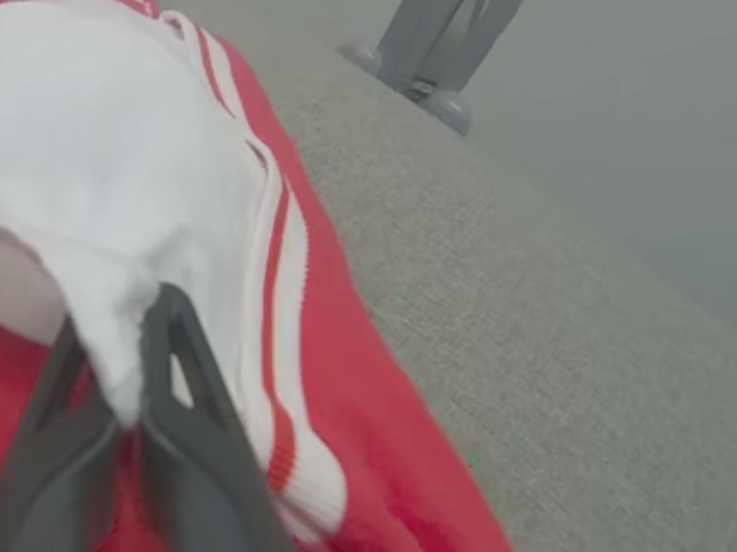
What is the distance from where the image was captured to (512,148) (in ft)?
1.959

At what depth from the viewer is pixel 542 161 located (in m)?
0.592

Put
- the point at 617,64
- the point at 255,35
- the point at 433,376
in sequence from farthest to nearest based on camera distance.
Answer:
the point at 617,64 > the point at 255,35 > the point at 433,376

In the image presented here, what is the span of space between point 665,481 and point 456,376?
5.9 centimetres

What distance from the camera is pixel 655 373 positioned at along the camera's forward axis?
26.2 cm

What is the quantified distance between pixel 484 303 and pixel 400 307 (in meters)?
0.033

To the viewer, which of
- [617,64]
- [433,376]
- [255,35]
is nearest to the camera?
[433,376]

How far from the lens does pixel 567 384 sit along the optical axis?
0.756ft

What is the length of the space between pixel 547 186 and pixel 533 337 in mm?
377

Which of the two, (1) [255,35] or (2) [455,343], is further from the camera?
(1) [255,35]

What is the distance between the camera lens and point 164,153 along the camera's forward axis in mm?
126

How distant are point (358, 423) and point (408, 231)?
117mm

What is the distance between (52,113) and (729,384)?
0.232 m

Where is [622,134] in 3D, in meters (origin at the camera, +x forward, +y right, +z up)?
(0.561, 0.155, 0.092)

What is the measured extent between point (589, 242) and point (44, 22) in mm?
221

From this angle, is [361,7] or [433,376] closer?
[433,376]

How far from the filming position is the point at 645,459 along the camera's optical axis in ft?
0.741

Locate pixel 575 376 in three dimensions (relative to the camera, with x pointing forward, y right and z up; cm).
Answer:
(23.6, 5.3, -2.7)

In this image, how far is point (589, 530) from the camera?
0.645 feet

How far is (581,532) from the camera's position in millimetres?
194

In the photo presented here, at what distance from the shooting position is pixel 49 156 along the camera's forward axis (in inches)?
4.65

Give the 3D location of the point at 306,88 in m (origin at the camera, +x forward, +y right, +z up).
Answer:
(0.284, -0.022, 0.069)
